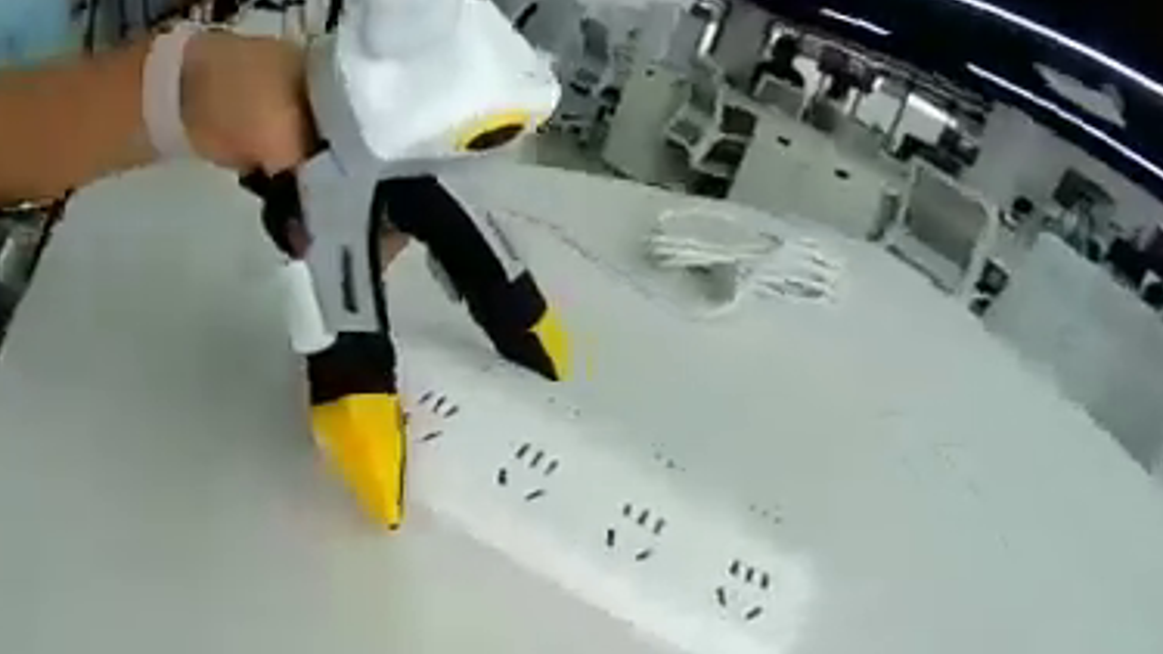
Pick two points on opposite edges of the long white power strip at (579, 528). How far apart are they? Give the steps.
Real size ~ 5.9 cm
Opposite edges: (551, 577), (625, 448)
Apparent size = sqrt((625 - 551)**2 + (577 - 448)**2) = 149 px
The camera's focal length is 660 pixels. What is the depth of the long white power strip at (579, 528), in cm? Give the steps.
Depth = focal length * real size / apparent size = 660 * 5.9 / 149 = 26.1 cm
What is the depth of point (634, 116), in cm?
368.3
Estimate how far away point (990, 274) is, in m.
2.18
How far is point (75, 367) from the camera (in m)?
0.23
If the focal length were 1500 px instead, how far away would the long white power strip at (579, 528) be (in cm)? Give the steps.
Depth = focal length * real size / apparent size = 1500 * 5.9 / 149 = 59.4 cm
